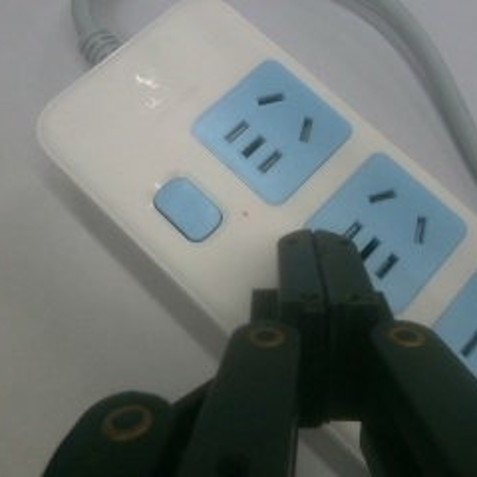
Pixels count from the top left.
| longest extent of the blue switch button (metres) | 0.018 |
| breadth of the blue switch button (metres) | 0.011 |
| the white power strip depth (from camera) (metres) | 0.117 |
